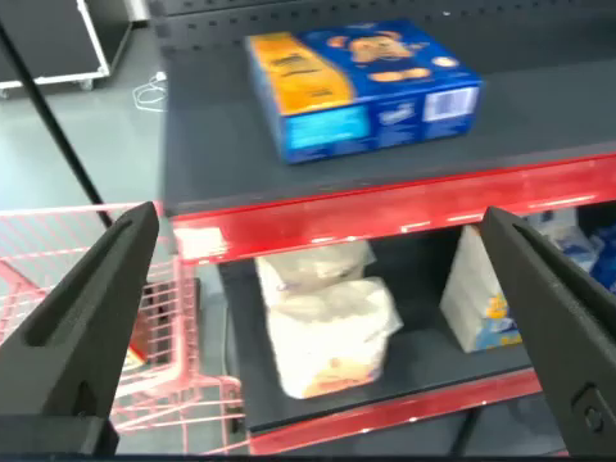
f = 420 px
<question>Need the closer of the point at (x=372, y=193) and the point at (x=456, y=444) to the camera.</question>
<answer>the point at (x=372, y=193)</answer>
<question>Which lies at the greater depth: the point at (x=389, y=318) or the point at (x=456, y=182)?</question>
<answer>the point at (x=389, y=318)</answer>
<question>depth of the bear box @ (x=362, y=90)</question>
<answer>30.5 cm</answer>
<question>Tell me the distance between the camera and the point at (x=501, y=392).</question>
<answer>64.1 cm</answer>
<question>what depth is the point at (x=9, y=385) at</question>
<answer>6.7 cm</answer>
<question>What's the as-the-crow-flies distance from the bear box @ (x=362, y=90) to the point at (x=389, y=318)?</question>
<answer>32.2 cm</answer>
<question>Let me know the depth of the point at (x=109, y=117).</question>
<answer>230.7 cm</answer>
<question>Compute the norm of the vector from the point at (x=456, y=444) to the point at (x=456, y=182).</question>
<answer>80.0 cm</answer>
